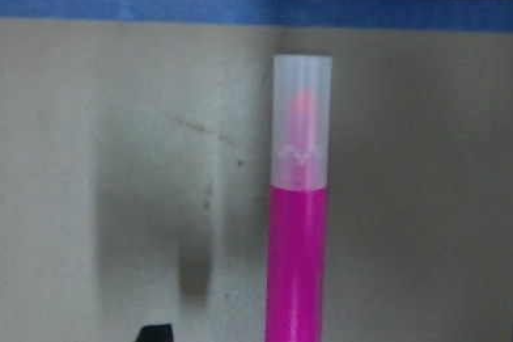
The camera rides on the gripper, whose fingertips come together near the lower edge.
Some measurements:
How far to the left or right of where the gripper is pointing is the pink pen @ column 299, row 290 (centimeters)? 1.1 cm left.
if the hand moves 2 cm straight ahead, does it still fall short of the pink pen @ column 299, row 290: No.
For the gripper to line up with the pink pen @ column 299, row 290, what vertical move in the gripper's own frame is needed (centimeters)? 1.0 cm up.
